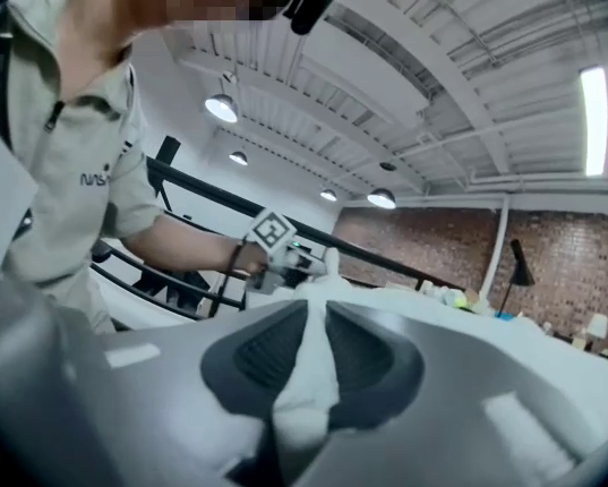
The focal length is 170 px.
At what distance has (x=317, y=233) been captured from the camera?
1.00m

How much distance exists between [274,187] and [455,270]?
17.371 feet

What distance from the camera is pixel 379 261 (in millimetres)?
1149

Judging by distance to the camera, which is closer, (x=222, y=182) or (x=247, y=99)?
(x=247, y=99)

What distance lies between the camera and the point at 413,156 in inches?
102.79

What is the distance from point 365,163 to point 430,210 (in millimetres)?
1915

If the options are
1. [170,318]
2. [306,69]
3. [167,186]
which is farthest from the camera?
[167,186]

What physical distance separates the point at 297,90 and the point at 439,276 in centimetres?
410.6

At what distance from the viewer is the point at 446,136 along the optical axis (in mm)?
1688

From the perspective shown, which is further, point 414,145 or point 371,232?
point 371,232

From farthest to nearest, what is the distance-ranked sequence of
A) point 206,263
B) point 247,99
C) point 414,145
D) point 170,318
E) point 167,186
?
point 167,186, point 247,99, point 414,145, point 170,318, point 206,263

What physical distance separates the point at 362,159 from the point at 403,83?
260.0cm

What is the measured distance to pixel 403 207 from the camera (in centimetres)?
375.7

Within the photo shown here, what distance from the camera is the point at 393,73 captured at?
3.406 ft

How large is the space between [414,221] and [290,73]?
3768 millimetres

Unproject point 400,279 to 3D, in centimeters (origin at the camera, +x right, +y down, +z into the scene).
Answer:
(196.2, 77.9, 320.8)

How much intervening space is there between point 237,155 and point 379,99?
388.8 centimetres

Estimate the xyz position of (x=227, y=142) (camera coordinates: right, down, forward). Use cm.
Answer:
(-264.4, -330.0, 486.8)

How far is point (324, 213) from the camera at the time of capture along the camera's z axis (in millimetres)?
6047

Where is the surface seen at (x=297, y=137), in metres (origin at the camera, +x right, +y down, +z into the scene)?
(-0.212, -2.722, 3.899)

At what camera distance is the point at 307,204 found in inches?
228.83

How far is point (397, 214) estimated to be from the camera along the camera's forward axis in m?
3.89

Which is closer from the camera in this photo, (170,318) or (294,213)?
(170,318)
